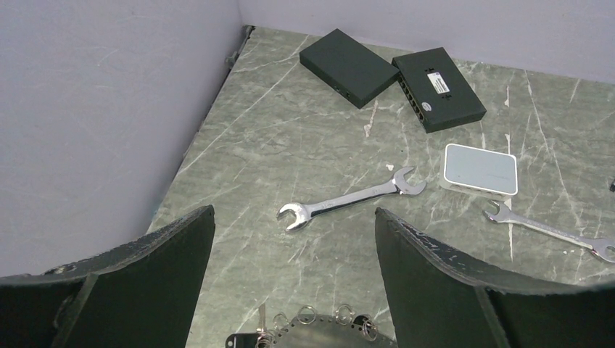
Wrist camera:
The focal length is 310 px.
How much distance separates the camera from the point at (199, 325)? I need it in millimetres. Around 394 mm.
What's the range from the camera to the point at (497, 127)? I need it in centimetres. The point at (497, 127) sits about 51.9 cm away.
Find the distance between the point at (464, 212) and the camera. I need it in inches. It's roughly 17.8 in from the lens.
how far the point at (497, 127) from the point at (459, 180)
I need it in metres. Straight line: 0.149 m.
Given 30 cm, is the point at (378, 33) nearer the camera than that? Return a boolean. false
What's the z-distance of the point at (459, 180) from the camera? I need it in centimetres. Roughly 45.2 cm.
